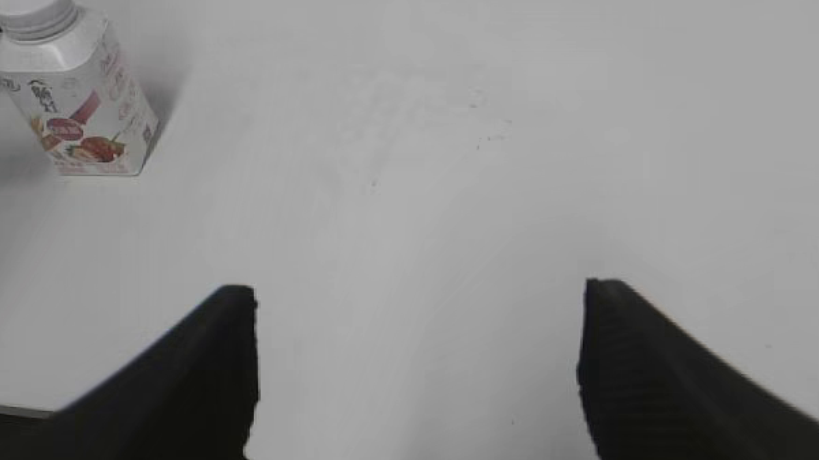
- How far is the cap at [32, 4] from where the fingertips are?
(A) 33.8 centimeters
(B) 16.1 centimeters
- A
